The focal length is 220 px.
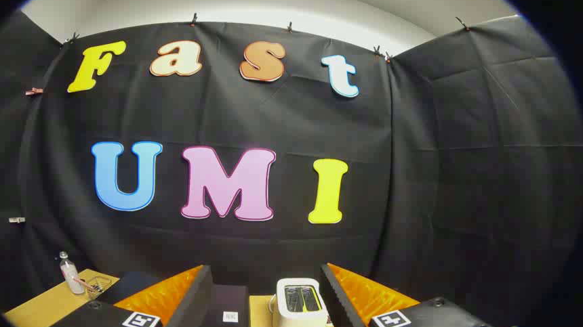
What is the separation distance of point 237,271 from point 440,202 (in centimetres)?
91.8

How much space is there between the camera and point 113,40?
0.706 m

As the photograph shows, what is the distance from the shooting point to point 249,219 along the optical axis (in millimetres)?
809

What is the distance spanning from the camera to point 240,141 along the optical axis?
0.848 metres

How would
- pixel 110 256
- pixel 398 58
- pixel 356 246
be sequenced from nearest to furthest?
pixel 110 256, pixel 356 246, pixel 398 58

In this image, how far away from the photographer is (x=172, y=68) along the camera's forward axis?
2.638 feet

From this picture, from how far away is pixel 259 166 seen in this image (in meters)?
0.853

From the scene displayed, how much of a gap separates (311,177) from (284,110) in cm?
34.4

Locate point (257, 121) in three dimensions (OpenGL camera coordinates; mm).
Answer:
(-136, 197, -880)

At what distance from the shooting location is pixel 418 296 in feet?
2.359

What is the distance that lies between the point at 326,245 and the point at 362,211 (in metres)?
0.243

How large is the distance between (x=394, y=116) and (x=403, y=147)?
0.674 feet

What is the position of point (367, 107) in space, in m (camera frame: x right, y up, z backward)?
(0.395, 0.328, -1.063)

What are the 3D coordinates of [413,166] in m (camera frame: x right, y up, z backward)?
(0.594, -0.009, -0.959)

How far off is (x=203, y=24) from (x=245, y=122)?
69.7 cm

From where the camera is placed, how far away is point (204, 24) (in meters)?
0.867

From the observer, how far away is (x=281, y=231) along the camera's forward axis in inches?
33.01

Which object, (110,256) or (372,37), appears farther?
(372,37)

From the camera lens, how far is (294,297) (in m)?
0.470

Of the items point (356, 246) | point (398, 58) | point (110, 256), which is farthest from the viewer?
point (398, 58)

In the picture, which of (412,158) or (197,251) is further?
(412,158)

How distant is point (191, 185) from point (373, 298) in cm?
79.7

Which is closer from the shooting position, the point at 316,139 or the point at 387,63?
the point at 316,139
